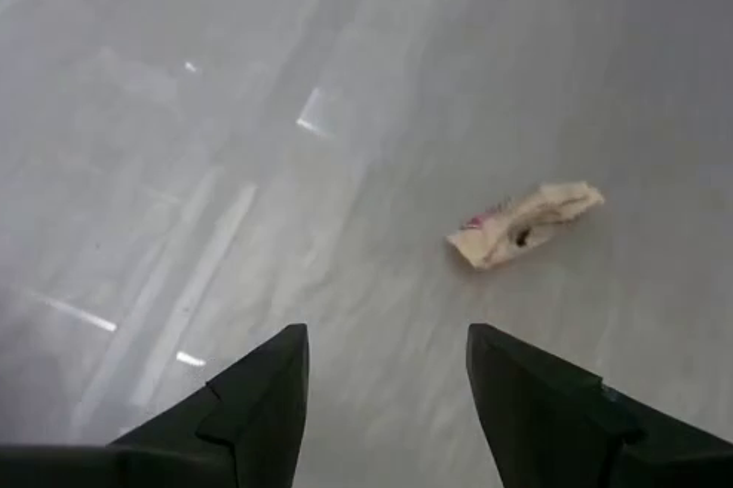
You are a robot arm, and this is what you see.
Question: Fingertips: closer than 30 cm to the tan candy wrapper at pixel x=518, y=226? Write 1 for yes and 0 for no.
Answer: 1

